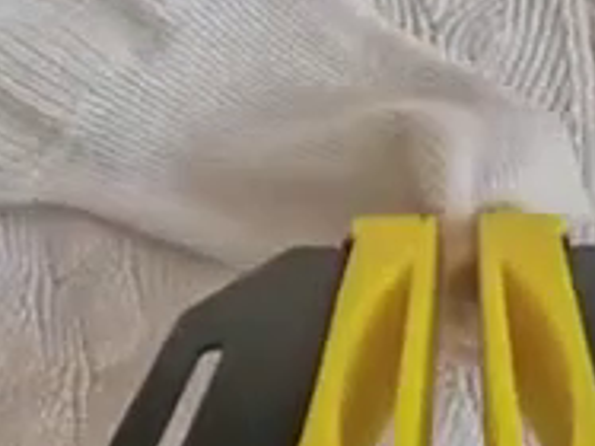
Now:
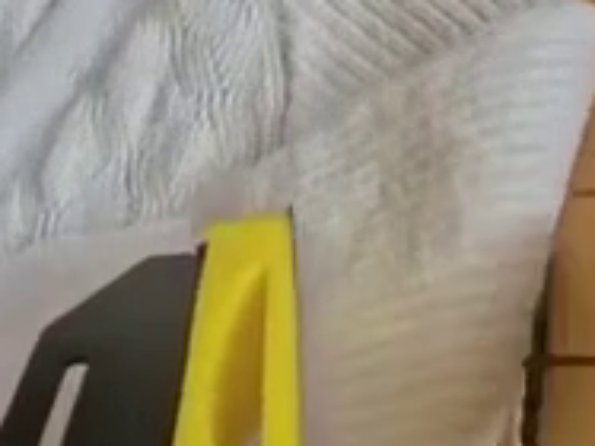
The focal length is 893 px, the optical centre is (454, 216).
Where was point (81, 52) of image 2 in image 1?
out of view
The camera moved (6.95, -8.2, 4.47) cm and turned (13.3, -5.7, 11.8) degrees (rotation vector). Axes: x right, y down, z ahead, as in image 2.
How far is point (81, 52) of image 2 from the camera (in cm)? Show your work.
Same point in image 1: out of view, so can't triangulate
Depth ≈ 24.2 cm
